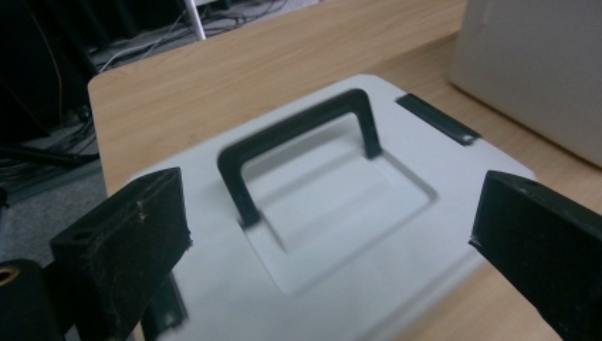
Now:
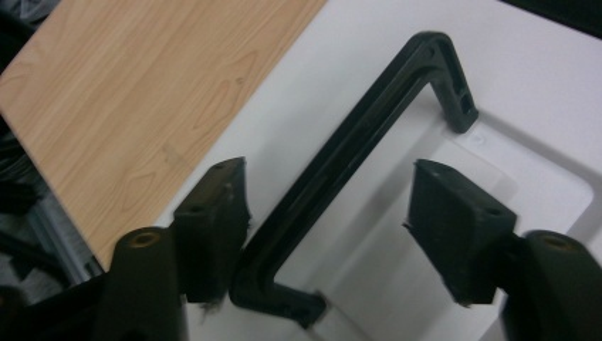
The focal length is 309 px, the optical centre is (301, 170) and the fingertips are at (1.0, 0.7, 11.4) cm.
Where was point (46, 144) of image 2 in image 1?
[109, 113]
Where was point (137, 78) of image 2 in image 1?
[193, 98]
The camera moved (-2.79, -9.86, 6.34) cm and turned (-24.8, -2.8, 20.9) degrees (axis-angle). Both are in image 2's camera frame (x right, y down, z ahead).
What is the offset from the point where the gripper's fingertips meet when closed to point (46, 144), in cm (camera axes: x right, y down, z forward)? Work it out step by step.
Match in image 1: (109, 113)
Lens distortion: small
Without the rotation = (109, 113) rotated by (24.8, 2.8, -20.9) degrees = (71, 46)
Parallax in y = 46 - 144 = -98 px
Pixels from centre = 46 - 170 = -124 px
Depth = (focal length × move down - pixels from centre × move ahead) / parallax = (309 × (-9.86) - (-124) × 6.34) / (-98) = (-3046.74 - (-786.16)) / (-98) = -2260.58 / (-98) = 23.1 cm
Right of the camera ≈ -19.3 cm
Down from the camera ≈ -2.0 cm
Offset = (right, down, depth) - fingertips = (-19.3, -2.0, 23.1) - (1.0, 0.7, 11.4) = (-20.3, -2.7, 11.7) cm
Between the fingers? no
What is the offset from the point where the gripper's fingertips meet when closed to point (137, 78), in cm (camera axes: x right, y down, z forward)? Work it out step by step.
Match in image 1: (193, 98)
Lens distortion: small
Without the rotation = (193, 98) rotated by (24.8, 2.8, -20.9) degrees = (142, -10)
Parallax in y = -10 - 78 = -88 px
Pixels from centre = -10 - 170 = -180 px
Depth = (focal length × move down - pixels from centre × move ahead) / parallax = (309 × (-9.86) - (-180) × 6.34) / (-88) = (-3046.74 - (-1141.2)) / (-88) = -1905.54 / (-88) = 21.7 cm
Right of the camera = (x - centre x) × depth / focal length = (137 - 301) × 21.7 / 309 = -11.5 cm
Down from the camera = (y - centre y) × depth / focal length = (78 - 170) × 21.7 / 309 = -6.5 cm
Offset = (right, down, depth) - fingertips = (-11.5, -6.5, 21.7) - (1.0, 0.7, 11.4) = (-12.5, -7.2, 10.3) cm
Between the fingers? no
